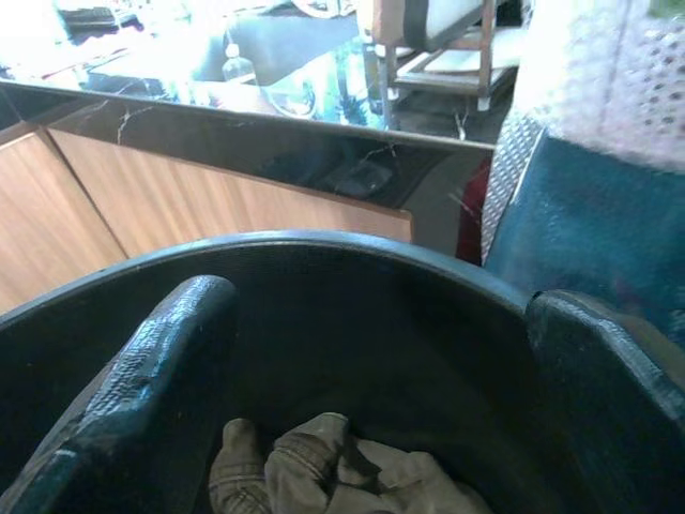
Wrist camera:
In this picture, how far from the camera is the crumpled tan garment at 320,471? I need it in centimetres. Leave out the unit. 24.2
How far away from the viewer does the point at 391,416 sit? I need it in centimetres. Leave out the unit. 24.5
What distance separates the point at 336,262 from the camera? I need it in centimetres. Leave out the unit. 19.7
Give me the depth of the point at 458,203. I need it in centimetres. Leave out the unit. 44.2
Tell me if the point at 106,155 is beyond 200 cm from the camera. No.
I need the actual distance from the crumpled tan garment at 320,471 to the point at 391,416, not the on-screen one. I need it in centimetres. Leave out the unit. 5.0
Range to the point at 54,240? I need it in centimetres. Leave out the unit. 99.1
